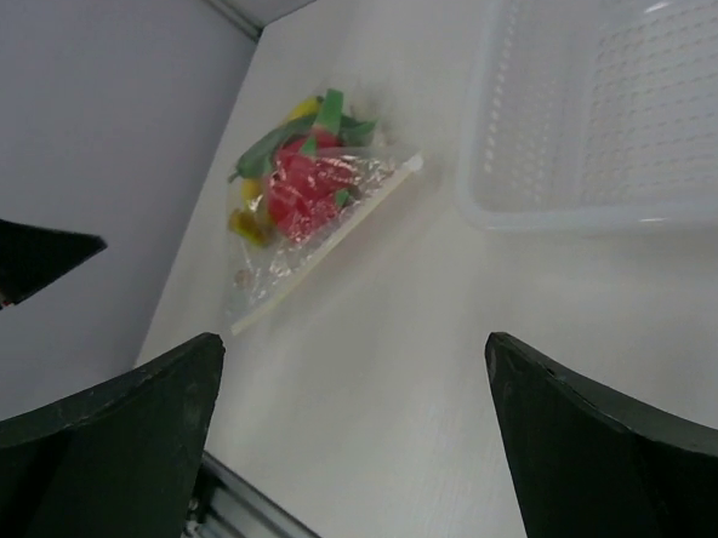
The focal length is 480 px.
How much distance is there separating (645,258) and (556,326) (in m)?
0.074

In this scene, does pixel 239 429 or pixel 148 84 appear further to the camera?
pixel 148 84

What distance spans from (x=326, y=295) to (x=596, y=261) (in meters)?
0.276

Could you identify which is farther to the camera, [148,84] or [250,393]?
[148,84]

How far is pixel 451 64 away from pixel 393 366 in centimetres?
32.5

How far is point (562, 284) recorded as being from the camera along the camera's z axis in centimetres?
34.6

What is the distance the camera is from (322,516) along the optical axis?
1.379 feet

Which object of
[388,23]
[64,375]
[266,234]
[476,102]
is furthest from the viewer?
[64,375]

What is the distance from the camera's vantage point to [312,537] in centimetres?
42.1

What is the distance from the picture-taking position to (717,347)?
0.271m

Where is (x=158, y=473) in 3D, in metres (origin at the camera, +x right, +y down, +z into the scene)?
(-0.043, 0.044, 0.102)

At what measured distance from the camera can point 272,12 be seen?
2.950 feet

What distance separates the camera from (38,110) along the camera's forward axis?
72.9cm

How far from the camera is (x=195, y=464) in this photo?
0.124 metres

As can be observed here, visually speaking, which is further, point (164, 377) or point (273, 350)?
point (273, 350)

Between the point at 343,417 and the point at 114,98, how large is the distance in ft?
2.242

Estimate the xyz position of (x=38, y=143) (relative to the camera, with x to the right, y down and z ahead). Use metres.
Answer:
(-0.494, -0.193, 0.733)

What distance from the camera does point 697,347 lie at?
0.277 m

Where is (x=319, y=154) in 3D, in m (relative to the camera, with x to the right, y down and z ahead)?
(-0.041, -0.119, 0.497)

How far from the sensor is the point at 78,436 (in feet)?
0.241

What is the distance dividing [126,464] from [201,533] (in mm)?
522

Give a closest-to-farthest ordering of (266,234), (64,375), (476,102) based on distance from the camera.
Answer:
1. (476,102)
2. (266,234)
3. (64,375)

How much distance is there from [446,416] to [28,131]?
745 mm
